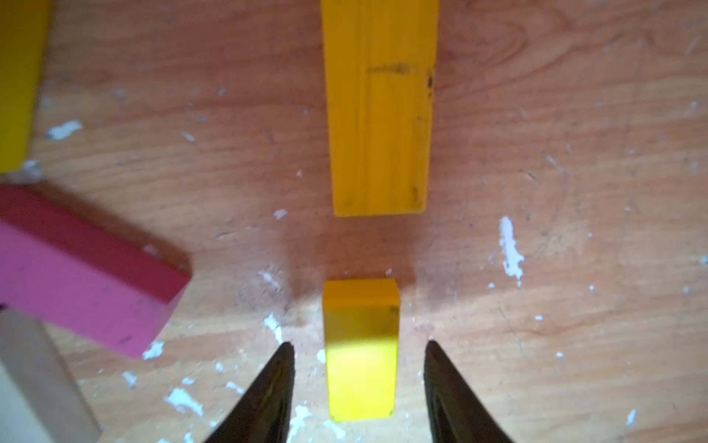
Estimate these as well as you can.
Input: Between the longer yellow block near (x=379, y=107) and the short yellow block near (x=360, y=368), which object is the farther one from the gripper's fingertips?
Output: The longer yellow block
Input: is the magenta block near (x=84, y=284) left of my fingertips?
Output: Yep
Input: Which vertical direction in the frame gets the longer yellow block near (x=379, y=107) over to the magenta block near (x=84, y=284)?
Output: Down
